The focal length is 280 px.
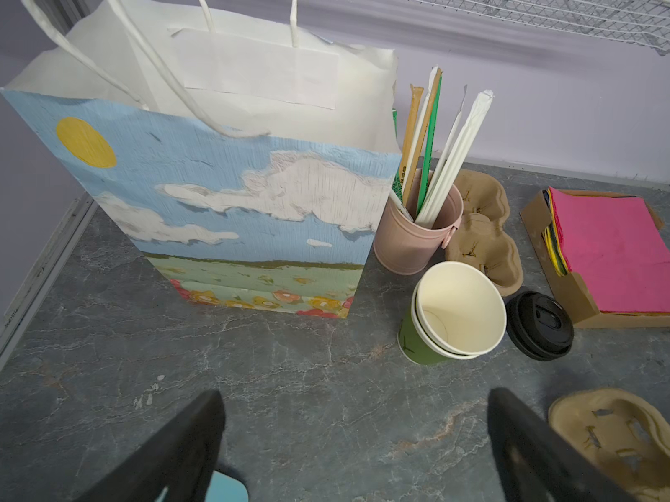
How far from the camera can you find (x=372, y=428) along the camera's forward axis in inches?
12.84

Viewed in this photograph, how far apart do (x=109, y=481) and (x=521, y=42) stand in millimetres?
610

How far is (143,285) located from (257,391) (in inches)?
7.91

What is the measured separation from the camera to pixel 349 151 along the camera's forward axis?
0.502 ft

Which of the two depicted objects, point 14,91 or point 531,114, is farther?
point 531,114

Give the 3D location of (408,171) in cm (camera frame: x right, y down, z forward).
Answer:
(9.5, -9.5, 35.5)

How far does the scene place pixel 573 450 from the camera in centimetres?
6.3

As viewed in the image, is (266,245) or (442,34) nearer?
(266,245)

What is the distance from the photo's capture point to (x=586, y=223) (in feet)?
1.43

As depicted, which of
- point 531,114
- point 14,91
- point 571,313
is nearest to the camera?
point 14,91

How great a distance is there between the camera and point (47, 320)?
14.00 inches

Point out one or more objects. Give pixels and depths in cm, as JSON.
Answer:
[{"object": "painted paper bag", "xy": [247, 195], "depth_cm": 19.0}]

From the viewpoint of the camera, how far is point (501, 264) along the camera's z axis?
400 millimetres

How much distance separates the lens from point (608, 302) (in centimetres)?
37.6

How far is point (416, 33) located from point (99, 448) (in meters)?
0.63

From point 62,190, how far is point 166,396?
0.36 metres

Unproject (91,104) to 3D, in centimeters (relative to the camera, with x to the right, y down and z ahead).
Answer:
(-12.8, -7.2, 15.5)

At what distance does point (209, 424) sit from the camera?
92mm
